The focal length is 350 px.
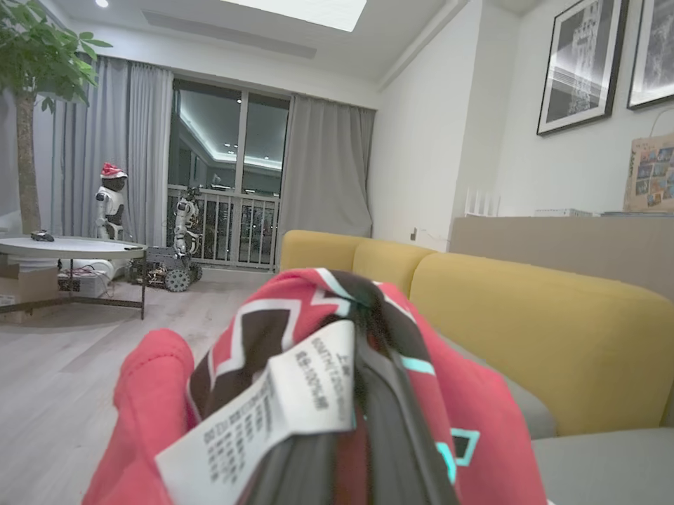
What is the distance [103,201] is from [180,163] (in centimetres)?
101.6

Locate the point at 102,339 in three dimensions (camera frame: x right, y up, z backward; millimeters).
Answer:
(-1261, -471, -1914)

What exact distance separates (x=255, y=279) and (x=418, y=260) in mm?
2342

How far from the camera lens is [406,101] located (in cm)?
320.0

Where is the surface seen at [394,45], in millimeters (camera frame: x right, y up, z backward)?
(529, 1911, -3210)

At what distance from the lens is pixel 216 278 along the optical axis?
12.426 feet

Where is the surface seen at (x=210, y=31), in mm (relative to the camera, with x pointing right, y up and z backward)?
(-1274, 2228, -3539)

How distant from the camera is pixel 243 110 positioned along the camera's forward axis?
3995 mm

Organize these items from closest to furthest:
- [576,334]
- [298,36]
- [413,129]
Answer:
[576,334] → [413,129] → [298,36]

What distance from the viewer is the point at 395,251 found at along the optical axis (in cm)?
219.6

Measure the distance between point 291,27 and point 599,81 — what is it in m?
2.712

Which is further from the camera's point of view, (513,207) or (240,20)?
(240,20)

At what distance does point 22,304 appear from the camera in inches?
77.38

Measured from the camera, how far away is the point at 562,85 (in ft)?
5.968

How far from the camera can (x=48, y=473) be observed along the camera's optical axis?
3.111ft

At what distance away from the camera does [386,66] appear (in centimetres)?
357.7

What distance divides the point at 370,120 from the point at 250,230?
1.869m

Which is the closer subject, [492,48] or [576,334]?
[576,334]

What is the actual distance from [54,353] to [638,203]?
2.555 m

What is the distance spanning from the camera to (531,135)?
2002 mm

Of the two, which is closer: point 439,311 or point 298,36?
point 439,311

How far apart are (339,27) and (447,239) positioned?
216.2 cm

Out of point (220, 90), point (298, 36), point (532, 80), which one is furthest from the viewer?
point (220, 90)
